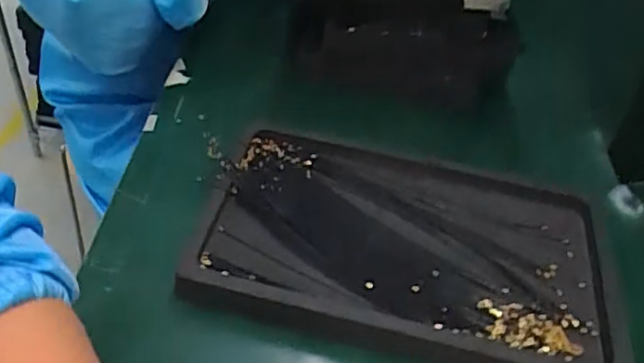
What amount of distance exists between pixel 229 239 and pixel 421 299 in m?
0.119

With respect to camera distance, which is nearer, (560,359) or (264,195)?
(560,359)

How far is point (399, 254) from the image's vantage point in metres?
0.382

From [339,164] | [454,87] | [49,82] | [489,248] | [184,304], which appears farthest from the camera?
[49,82]

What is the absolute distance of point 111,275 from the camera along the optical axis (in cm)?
35.5

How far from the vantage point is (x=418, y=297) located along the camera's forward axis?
355 mm

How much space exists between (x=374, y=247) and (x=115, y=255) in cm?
15.9

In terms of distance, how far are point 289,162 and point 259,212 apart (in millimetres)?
57

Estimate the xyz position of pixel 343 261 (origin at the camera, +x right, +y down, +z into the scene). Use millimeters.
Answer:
(13, 48, 370)

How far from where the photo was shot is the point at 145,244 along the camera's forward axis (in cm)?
37.3

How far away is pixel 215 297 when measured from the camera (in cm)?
33.8

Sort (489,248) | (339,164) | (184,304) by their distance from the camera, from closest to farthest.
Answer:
1. (184,304)
2. (489,248)
3. (339,164)

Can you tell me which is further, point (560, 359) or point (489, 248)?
point (489, 248)

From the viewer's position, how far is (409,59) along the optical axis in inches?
20.63

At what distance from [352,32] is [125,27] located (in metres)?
0.194

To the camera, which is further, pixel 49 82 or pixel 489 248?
pixel 49 82

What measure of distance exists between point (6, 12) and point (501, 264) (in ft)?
4.528

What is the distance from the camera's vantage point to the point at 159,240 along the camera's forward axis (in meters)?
0.373

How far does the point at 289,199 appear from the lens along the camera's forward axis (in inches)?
15.94

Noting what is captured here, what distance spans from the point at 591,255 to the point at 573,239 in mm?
15

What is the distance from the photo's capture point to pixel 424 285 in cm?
36.2

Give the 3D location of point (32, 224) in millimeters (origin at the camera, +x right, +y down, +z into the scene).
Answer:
(-130, 19, 267)

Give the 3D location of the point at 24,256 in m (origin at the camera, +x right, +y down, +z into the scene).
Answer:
(-0.121, 0.031, 0.243)
